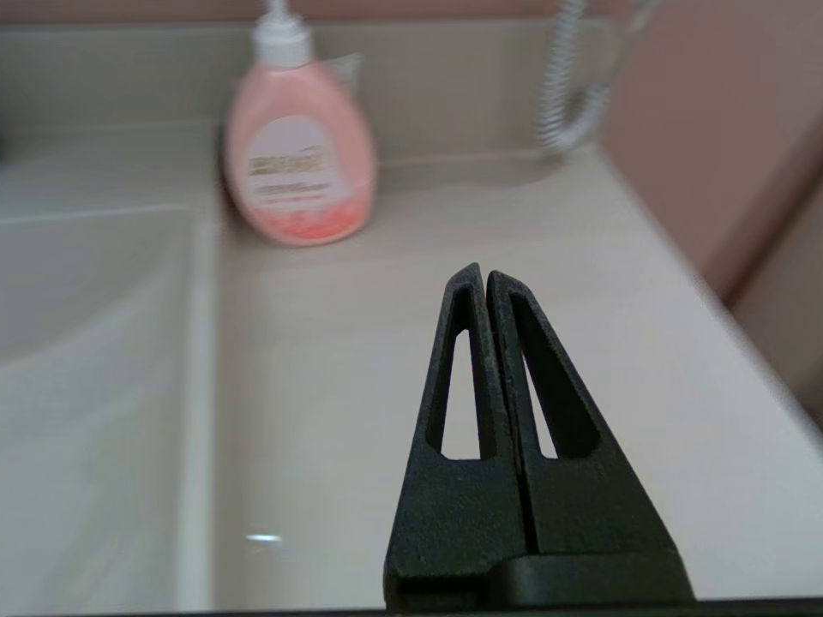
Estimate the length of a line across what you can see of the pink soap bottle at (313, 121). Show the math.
True span ≈ 9.8 cm
Endpoints: (227, 125), (366, 120)
Span in pixels = √((366 - 227)² + (125 - 120)²) = 139 px
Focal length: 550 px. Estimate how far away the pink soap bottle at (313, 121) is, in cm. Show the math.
Distance = focal length × true span / span in pixels = 550 × 9.8 / 139 = 38.8 cm
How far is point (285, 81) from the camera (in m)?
0.361
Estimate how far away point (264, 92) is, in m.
0.364
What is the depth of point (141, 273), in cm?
41.1
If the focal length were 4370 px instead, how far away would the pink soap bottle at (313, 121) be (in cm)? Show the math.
Distance = focal length × true span / span in pixels = 4370 × 9.8 / 139 = 308.1 cm
